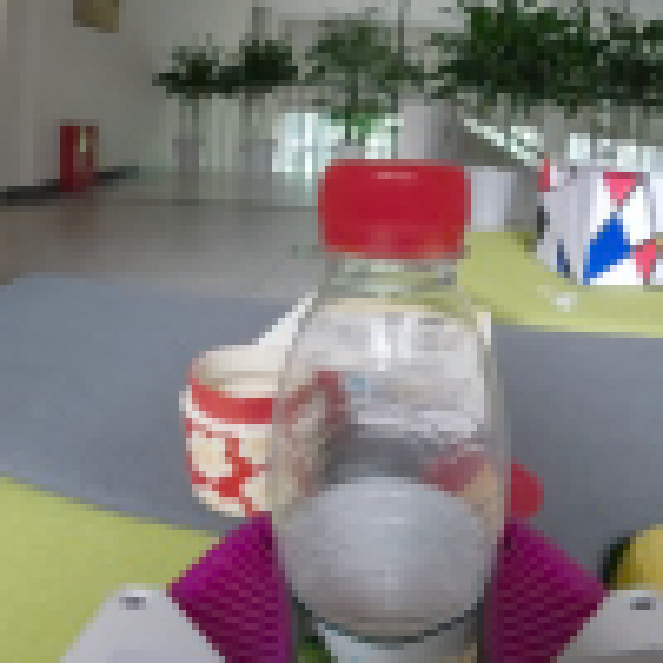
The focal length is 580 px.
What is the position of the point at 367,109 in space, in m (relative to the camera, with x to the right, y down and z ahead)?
(0.360, -2.348, 5.837)

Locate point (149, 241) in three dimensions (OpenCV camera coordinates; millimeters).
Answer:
(-1004, -473, 3044)

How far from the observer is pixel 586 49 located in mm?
3299

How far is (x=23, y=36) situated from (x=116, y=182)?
6.403ft

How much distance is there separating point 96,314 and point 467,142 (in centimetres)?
553.0

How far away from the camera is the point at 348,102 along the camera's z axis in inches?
228.53

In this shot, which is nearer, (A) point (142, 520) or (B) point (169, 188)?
(A) point (142, 520)

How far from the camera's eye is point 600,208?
889 millimetres

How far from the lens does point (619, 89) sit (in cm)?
337.9

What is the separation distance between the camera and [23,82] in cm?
398.0

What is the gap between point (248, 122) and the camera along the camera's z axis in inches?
253.23

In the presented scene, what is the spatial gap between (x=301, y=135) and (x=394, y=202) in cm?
695.2

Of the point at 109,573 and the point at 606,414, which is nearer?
the point at 109,573

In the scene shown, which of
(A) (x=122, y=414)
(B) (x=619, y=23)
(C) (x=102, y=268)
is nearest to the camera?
(A) (x=122, y=414)

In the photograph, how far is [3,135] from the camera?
396.4 cm

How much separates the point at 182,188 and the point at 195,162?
134.8 centimetres

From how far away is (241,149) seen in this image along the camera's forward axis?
6589mm

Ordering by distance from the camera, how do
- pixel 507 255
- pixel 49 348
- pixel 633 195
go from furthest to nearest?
pixel 507 255
pixel 633 195
pixel 49 348

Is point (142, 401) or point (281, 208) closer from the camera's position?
point (142, 401)

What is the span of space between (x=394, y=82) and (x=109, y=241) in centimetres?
382.3

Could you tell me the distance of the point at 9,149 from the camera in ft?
13.416

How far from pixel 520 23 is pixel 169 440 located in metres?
3.627

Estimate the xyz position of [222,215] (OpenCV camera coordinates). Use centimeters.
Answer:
(-76.9, -79.4, 393.5)
